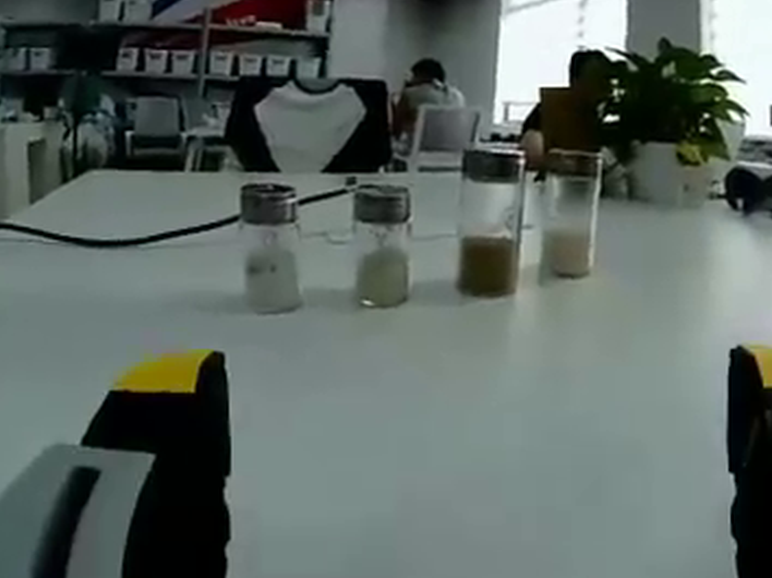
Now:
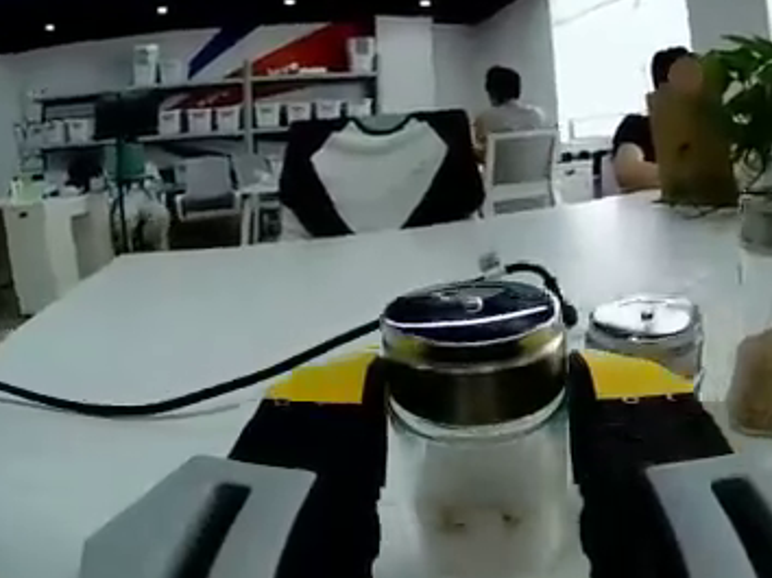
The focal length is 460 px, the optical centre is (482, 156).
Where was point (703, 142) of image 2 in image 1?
[576, 134]
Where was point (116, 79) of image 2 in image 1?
[81, 12]
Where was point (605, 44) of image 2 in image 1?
[547, 36]
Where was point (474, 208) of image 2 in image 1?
[381, 164]
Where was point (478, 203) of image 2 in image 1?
[386, 161]
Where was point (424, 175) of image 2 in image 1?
[344, 132]
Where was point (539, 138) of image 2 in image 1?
[465, 114]
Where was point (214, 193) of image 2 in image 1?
[162, 132]
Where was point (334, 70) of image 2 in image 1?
[289, 27]
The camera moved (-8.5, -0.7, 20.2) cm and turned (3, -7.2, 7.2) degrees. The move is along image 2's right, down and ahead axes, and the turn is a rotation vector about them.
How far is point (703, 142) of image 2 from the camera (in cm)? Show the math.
In image 1: (576, 134)
Lens distortion: too large to triangulate
Depth ≈ 85.4 cm
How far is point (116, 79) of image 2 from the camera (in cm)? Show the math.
In image 1: (81, 12)
Lens distortion: too large to triangulate
Depth ≈ 370.1 cm
